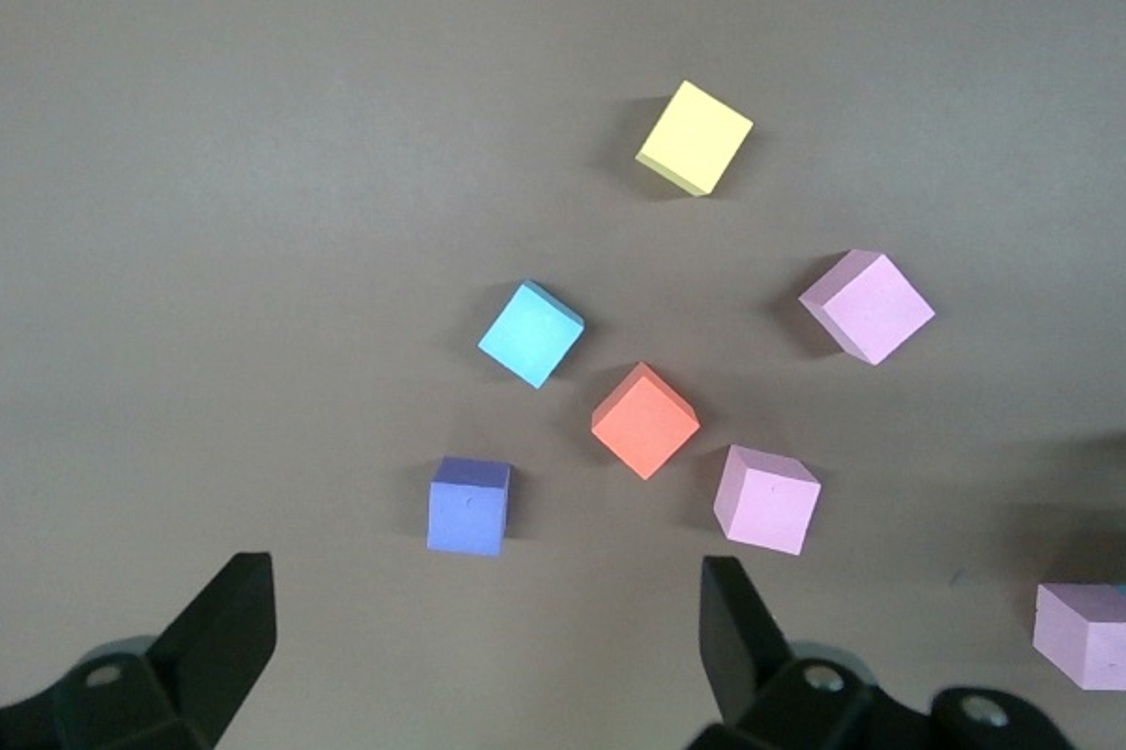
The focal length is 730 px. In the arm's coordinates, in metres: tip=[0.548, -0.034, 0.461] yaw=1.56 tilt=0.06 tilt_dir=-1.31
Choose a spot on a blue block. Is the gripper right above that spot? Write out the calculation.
Blue block: pixel (536, 329)
Spot straight below the gripper: (550, 348)
Offset right in the image ≈ -0.011 m
Offset up in the image ≈ 0.015 m
Image right, in the arm's axes = (cos(yaw), sin(yaw)) = (cos(1.56), sin(1.56)) = (0.011, 1.000)
Image up, in the arm's axes = (-sin(yaw), cos(yaw)) = (-1.000, 0.011)
Move = offset right * image right + offset up * image up = -0.011 * (0.011, 1.000) + 0.015 * (-1.000, 0.011) = (-0.015, -0.011) m
Target = tip + move = (0.548, -0.034) + (-0.015, -0.011) = (0.533, -0.045) m
Length of the move = sqrt((-0.015)^2 + (-0.011)^2) = 0.019 m
Lined up (within 0.02 m)? 0.019 < 0.02, so yes
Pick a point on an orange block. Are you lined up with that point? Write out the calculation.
Orange block: pixel (645, 422)
Spot straight below the gripper: (550, 348)
Offset right in the image ≈ 0.074 m
Offset up in the image ≈ -0.060 m
Image right, in the arm's axes = (cos(yaw), sin(yaw)) = (cos(1.56), sin(1.56)) = (0.011, 1.000)
Image up, in the arm's axes = (-sin(yaw), cos(yaw)) = (-1.000, 0.011)
Move = offset right * image right + offset up * image up = 0.074 * (0.011, 1.000) + (-0.060) * (-1.000, 0.011) = (0.061, 0.073) m
Target = tip + move = (0.548, -0.034) + (0.061, 0.073) = (0.609, 0.039) m
Length of the move = sqrt(0.061^2 + 0.073^2) = 0.095 m
Lined up (within 0.02 m)? 0.095 >= 0.02, so no
